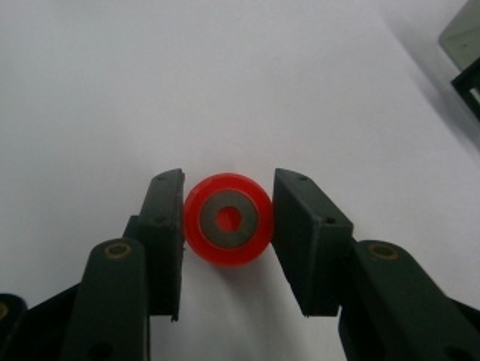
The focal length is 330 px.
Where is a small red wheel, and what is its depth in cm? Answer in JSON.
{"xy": [228, 208], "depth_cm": 8.9}
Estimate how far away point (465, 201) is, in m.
0.126
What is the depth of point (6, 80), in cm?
15.6
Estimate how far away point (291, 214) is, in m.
0.081
